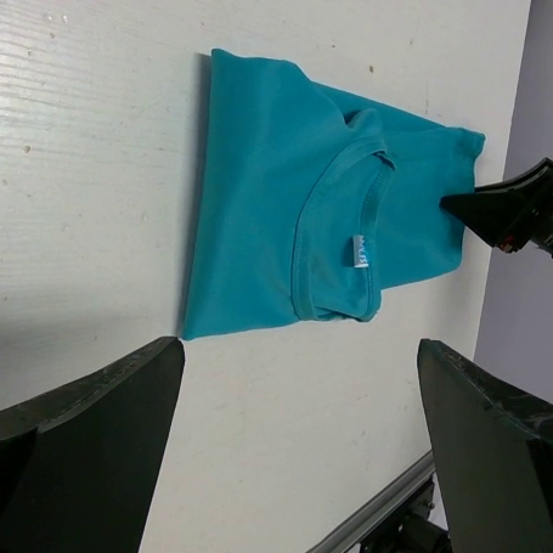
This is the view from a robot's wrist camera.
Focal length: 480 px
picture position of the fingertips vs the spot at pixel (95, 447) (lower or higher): higher
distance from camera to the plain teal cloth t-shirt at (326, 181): 343 millimetres
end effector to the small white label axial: 195 millimetres
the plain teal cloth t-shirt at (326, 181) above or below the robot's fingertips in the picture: above
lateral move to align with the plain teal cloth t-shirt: 12 millimetres to the right
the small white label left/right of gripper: right
